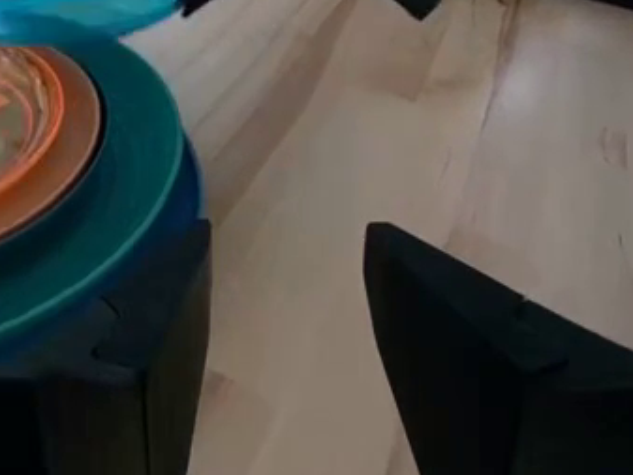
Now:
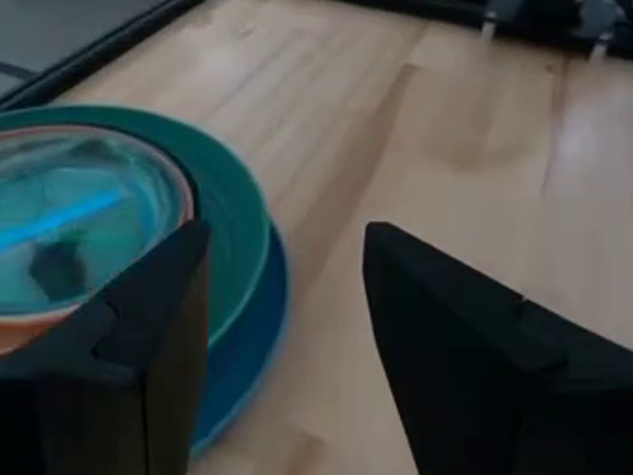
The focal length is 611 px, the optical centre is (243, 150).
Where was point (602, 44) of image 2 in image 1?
out of view
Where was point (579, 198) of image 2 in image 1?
[520, 131]
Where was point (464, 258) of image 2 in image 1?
[397, 189]
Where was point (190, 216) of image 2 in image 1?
[95, 135]
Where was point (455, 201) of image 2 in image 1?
[392, 130]
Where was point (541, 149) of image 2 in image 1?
[486, 80]
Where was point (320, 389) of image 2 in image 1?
[228, 323]
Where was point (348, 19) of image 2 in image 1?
out of view
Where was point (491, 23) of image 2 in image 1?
out of view
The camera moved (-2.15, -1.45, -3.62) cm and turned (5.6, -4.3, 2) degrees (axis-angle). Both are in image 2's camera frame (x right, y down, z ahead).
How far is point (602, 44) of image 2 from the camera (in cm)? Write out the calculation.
Same point in image 1: out of view, so can't triangulate
Estimated depth ≈ 61.3 cm
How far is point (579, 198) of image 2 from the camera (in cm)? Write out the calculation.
Same point in image 1: (520, 131)
Lens distortion: small
With the camera's turn undone = (520, 131) rotated by (-5.6, 4.3, -2) degrees = (578, 180)
Parallax in y = 180 − 198 = -18 px
Pixels from centre = 180 − 150 = 30 px
Depth = (focal length × move down − pixels from centre × move ahead) ÷ parallax = (611 × (-1.45) − 30 × (-3.62)) ÷ (-18) = (-885.95 − (-108.6)) ÷ (-18) = -777.35 ÷ (-18) = 43.2 cm
